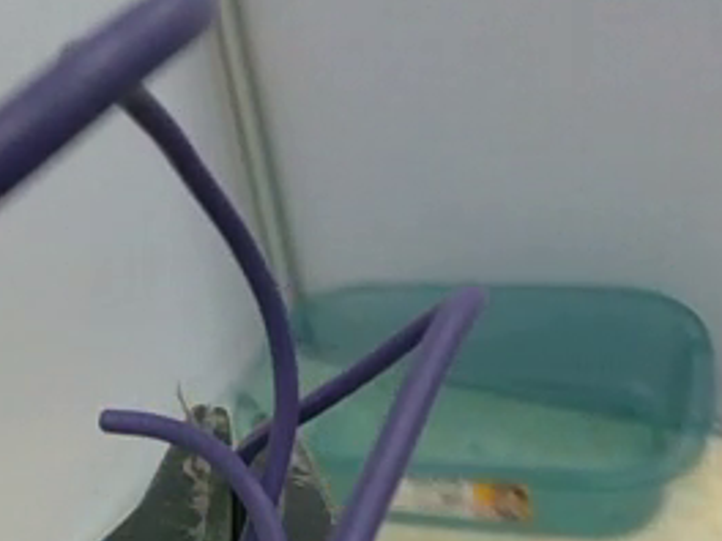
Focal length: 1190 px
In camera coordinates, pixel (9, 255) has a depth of 883 mm.
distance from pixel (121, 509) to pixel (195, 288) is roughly 215 mm
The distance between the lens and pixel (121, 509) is 1046 mm.
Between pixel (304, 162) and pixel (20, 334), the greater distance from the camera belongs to pixel (304, 162).
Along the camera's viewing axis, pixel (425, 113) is 1044 mm out.
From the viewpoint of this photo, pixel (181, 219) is 1074 mm away.
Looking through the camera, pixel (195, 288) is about 1104 mm away.
